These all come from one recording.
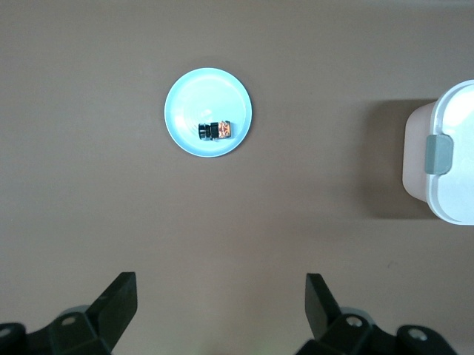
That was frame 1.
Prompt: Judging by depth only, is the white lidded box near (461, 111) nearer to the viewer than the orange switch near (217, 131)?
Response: Yes

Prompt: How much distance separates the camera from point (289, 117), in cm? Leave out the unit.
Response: 61.8

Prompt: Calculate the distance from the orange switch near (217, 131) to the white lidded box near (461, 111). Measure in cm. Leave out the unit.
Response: 42.5

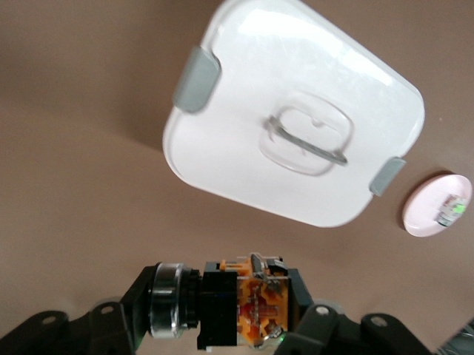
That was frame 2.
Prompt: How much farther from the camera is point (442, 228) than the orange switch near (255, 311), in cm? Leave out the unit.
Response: 63.9

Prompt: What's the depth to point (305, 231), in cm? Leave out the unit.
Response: 66.7

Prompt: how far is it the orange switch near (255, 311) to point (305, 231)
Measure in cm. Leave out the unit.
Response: 56.1

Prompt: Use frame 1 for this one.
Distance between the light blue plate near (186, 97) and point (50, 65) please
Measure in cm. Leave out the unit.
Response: 30.7

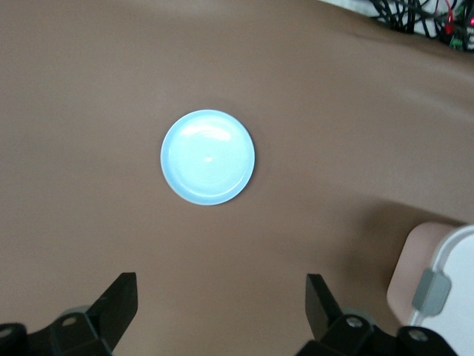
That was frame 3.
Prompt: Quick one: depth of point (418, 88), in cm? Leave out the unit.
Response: 54.1

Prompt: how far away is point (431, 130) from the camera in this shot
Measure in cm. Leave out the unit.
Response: 54.5

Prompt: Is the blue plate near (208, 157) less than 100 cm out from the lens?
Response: Yes

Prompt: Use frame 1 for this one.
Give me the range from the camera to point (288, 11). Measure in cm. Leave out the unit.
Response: 59.2

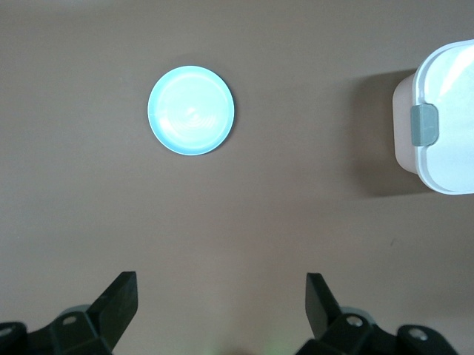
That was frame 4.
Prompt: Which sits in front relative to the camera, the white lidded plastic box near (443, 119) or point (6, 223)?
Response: white lidded plastic box near (443, 119)

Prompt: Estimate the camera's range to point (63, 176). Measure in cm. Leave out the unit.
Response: 65.9

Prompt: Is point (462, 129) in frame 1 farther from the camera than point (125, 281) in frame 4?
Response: Yes

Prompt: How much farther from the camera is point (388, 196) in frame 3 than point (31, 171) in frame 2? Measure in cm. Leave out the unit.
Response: 10.6

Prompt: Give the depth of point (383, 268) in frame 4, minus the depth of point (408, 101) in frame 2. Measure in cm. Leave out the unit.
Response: 26.9

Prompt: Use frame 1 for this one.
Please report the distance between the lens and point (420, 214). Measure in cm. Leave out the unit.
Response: 63.2

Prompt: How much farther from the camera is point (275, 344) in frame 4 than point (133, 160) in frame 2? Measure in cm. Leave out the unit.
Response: 20.4

